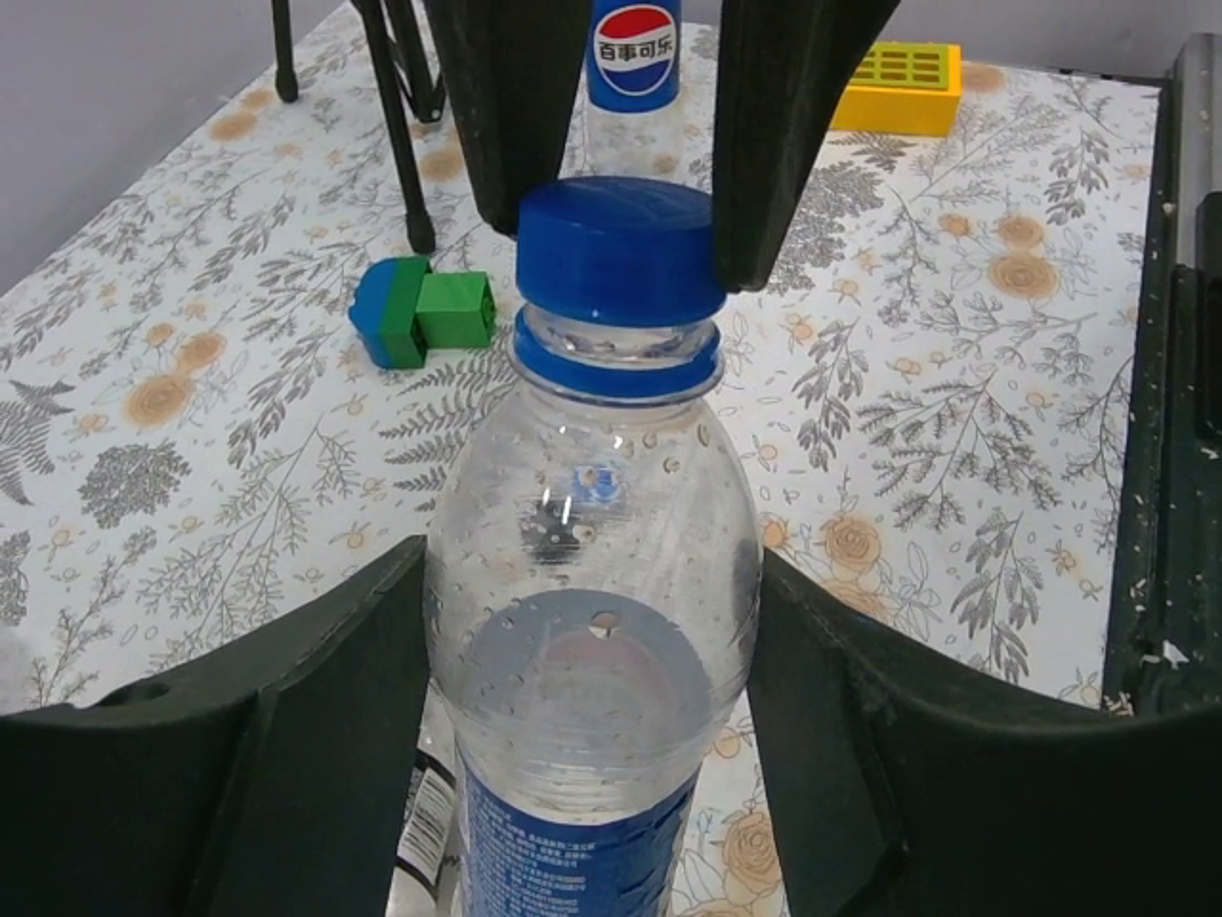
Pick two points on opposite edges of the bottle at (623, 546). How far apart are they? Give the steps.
Actual size ≈ 5.5 cm
Edge pixels: (428, 546), (758, 546)
Size in the image = 758 - 428 = 330 px
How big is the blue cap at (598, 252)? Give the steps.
Actual size ≈ 2.5 cm
Edge pixels: (518, 252), (713, 252)
Size in the image = 713 - 518 = 195 px
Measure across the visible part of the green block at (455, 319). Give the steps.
Actual size ≈ 4.4 cm
Edge pixels: (454, 275), (457, 349)
Size in the image = √((457 - 454)² + (349 - 275)²) = 74 px
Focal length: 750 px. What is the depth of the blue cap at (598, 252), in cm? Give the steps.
Depth = focal length · actual size / size in the image = 750 · 2.5 / 195 = 9.6 cm
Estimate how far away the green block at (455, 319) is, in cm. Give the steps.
Depth = focal length · actual size / size in the image = 750 · 4.4 / 74 = 44.6 cm
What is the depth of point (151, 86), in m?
0.603
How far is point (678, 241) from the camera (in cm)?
9.1
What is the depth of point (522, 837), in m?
0.136
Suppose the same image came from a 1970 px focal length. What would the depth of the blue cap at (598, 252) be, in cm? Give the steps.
Depth = focal length · actual size / size in the image = 1970 · 2.5 / 195 = 25.3 cm
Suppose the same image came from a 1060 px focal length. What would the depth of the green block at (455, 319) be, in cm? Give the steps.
Depth = focal length · actual size / size in the image = 1060 · 4.4 / 74 = 63.0 cm
